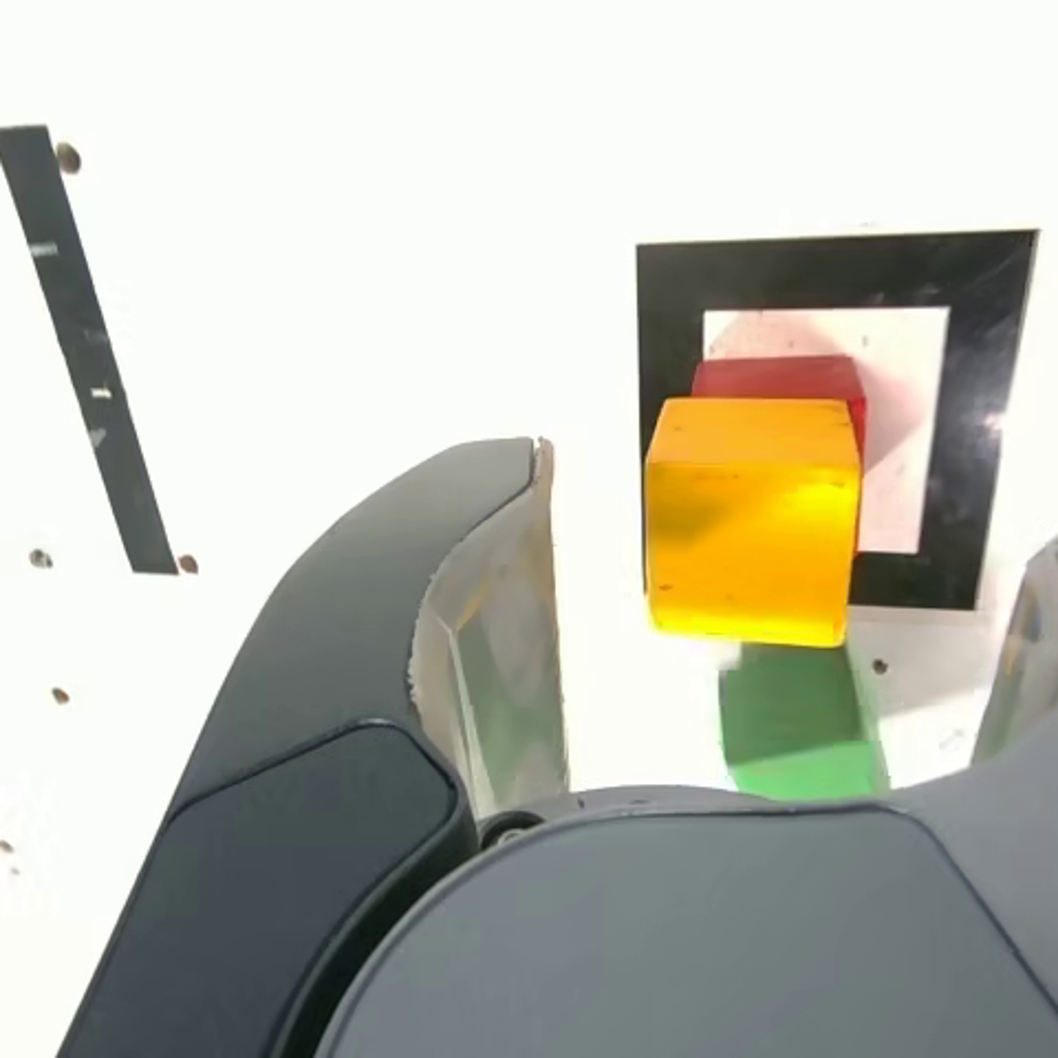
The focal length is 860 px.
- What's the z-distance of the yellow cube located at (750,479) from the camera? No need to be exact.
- 0.17 m
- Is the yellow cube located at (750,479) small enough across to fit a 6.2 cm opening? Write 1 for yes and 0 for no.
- 1
